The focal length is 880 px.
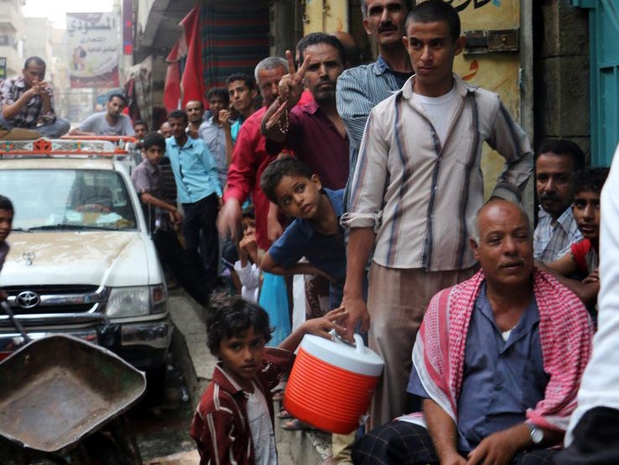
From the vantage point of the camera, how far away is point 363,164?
11.0ft

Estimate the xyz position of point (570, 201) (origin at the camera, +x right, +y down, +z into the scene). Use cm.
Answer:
(113, -14, 380)

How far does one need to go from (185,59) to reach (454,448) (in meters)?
11.7

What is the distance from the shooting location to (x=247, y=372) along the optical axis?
3275 mm

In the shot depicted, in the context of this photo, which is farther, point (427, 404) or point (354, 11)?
point (354, 11)

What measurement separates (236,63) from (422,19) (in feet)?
27.4

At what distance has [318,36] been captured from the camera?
4363mm

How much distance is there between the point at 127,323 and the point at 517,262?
3501mm

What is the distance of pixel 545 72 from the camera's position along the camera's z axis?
494 centimetres

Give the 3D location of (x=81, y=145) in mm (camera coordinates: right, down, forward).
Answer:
(-1932, -736, 7441)

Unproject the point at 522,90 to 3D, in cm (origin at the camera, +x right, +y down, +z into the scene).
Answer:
(121, -80, 496)

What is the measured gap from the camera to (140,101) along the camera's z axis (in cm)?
2172

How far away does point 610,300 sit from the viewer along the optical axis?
1237 millimetres

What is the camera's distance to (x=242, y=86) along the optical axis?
21.8ft

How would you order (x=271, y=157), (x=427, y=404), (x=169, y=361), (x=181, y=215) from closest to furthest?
(x=427, y=404) → (x=271, y=157) → (x=169, y=361) → (x=181, y=215)

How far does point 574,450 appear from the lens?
127 cm

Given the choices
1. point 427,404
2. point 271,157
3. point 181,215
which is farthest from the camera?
point 181,215

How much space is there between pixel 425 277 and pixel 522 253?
1.69 feet

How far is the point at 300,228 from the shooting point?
394 centimetres

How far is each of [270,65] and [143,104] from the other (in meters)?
16.5

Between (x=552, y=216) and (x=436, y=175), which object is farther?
(x=552, y=216)

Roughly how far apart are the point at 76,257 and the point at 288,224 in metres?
1.90

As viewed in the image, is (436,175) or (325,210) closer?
(436,175)
